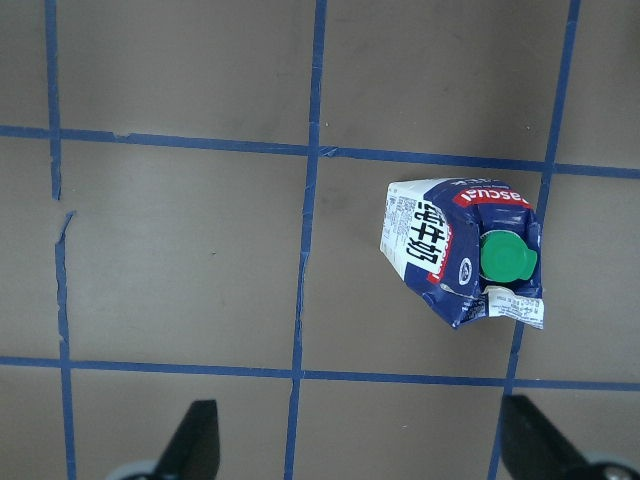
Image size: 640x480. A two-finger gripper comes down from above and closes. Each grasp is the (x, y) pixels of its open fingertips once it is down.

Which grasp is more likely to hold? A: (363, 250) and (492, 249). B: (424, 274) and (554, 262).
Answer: B

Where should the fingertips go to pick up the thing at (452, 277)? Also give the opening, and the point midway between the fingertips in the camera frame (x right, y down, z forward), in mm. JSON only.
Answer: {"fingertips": [[421, 304], [548, 249]], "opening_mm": 89, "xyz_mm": [106, 24, 303]}

